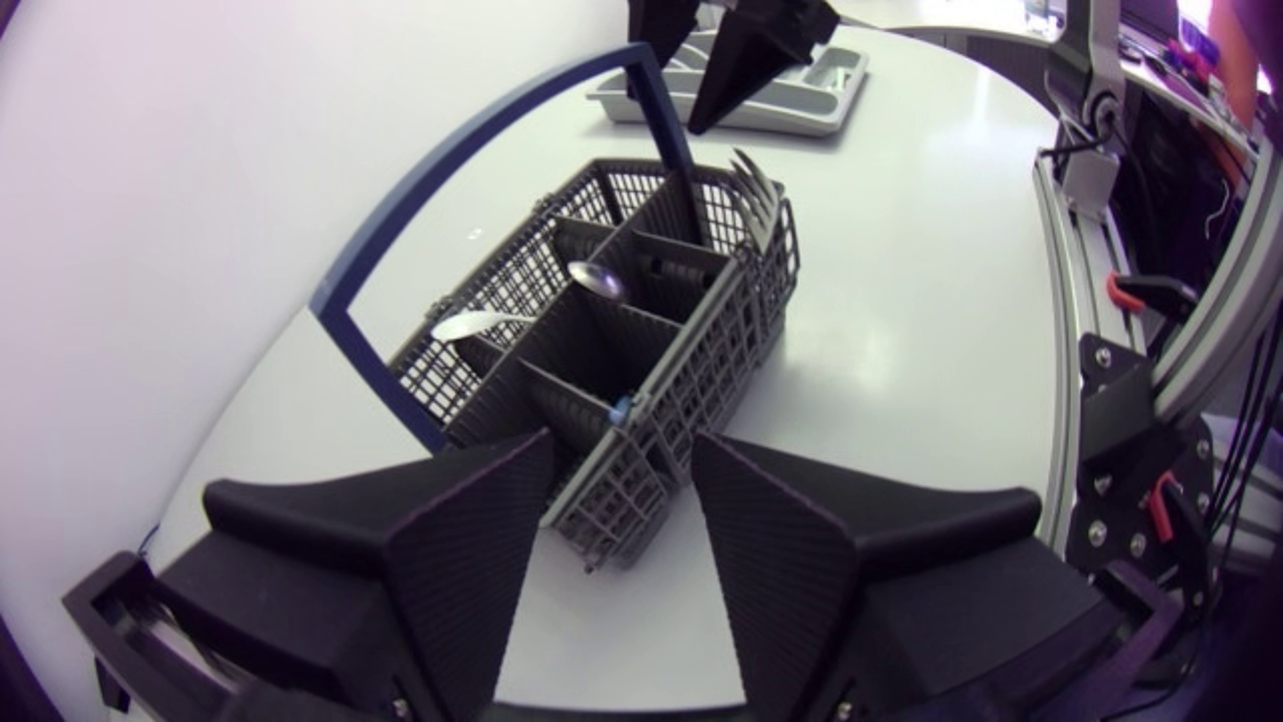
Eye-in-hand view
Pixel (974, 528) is 215 mm above the table.
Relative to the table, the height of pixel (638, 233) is 106 mm.
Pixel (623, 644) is 0 mm above the table.
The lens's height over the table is 268 mm.
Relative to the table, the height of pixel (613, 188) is 98 mm.
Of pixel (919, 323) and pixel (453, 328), pixel (453, 328) is higher.
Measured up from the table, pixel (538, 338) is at 108 mm.
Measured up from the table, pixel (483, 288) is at 107 mm.
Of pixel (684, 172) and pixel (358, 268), pixel (684, 172) is lower.
